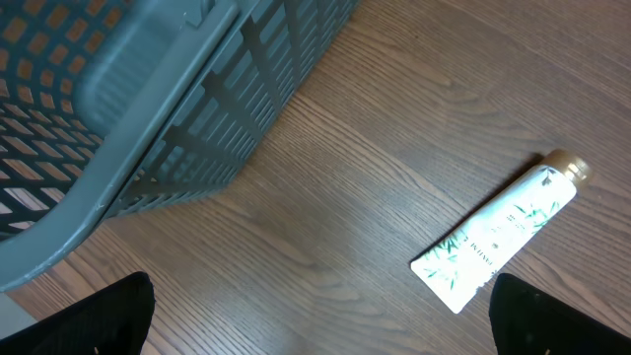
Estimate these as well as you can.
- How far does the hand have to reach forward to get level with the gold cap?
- 24.9cm
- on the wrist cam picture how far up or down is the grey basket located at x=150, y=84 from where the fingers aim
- up: 4.8cm
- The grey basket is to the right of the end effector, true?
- no
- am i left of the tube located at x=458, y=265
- yes
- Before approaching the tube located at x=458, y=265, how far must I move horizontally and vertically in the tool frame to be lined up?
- right: 16.0cm / down: 17.4cm
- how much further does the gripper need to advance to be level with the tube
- 20.9cm
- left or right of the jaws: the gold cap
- right
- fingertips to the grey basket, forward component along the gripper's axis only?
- 7.3cm
